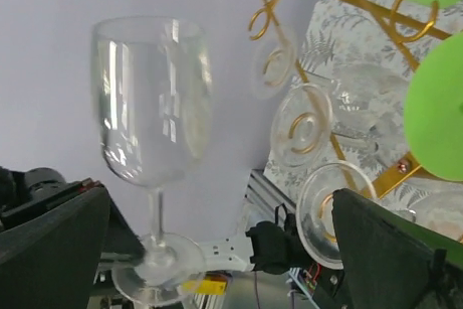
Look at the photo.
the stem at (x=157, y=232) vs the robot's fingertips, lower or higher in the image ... lower
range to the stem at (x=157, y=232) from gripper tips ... 16.3 centimeters
